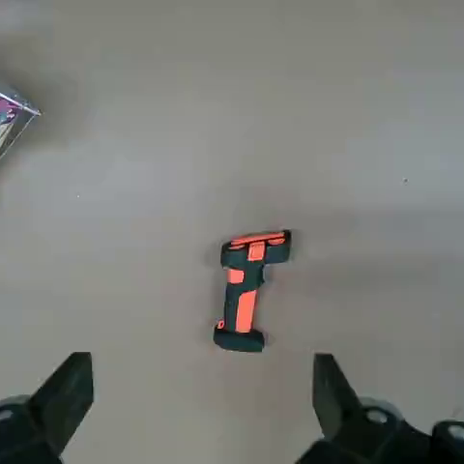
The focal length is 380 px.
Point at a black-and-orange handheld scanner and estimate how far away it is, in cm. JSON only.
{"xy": [246, 255], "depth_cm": 53.6}
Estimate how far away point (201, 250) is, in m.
0.59
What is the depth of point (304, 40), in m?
0.56
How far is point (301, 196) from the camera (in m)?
0.58
